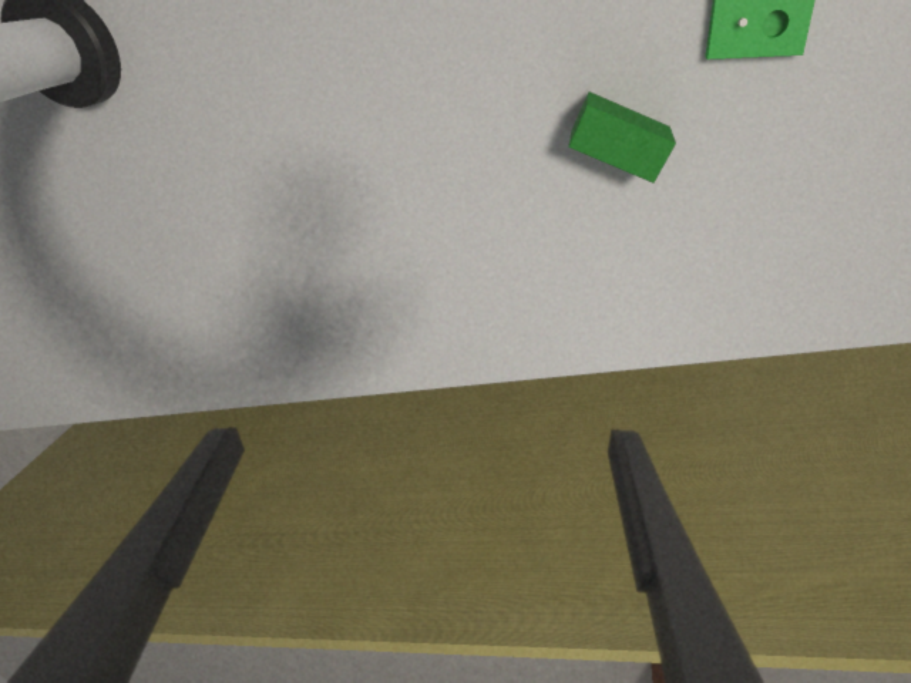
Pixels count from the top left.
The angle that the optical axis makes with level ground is 53°.
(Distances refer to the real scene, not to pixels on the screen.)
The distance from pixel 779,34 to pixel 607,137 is 0.13 m.
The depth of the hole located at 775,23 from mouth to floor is 0.01 m.
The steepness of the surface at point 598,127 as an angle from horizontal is 0°.
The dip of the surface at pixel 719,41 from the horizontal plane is 0°.
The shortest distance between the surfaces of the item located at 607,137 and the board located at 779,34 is 0.05 m.
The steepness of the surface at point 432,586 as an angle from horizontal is 90°.
